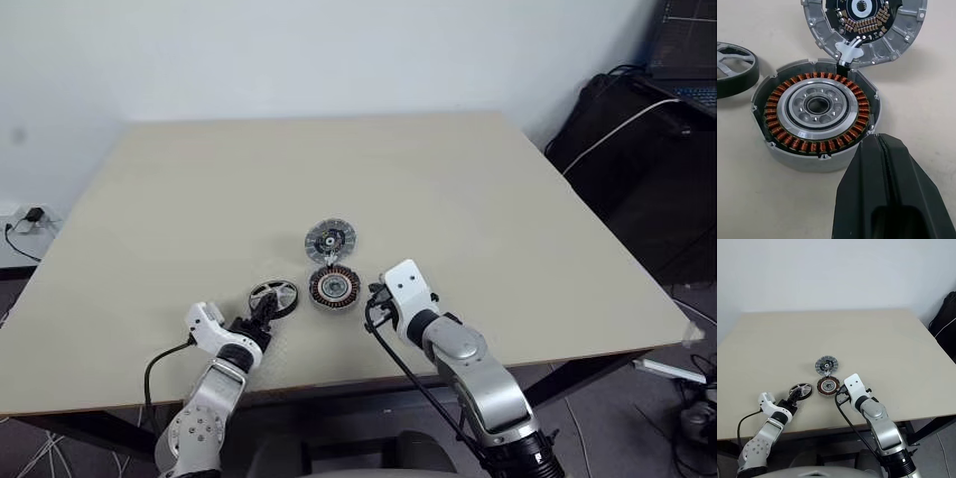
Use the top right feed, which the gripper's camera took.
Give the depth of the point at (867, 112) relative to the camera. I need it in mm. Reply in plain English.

The range from the camera to the point at (867, 112) is 164 mm.

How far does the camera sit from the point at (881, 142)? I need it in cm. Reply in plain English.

The point at (881, 142) sits 8.4 cm from the camera.

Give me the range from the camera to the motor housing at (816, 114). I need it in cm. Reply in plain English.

The estimated depth of the motor housing at (816, 114) from the camera is 15.9 cm.

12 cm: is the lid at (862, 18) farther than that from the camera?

Yes.

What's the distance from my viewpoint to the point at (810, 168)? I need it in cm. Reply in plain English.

Looking through the camera, the point at (810, 168) is about 14.8 cm away.

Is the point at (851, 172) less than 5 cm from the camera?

No.

